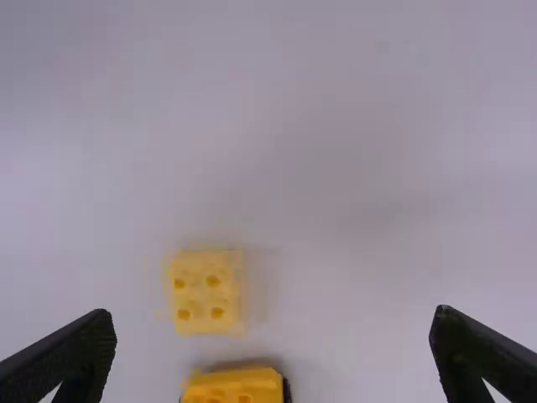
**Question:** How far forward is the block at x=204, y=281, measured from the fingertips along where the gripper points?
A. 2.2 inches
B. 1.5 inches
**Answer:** A

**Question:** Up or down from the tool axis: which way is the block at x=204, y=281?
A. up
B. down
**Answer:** B

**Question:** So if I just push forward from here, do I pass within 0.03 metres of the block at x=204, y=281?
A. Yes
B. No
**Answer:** B

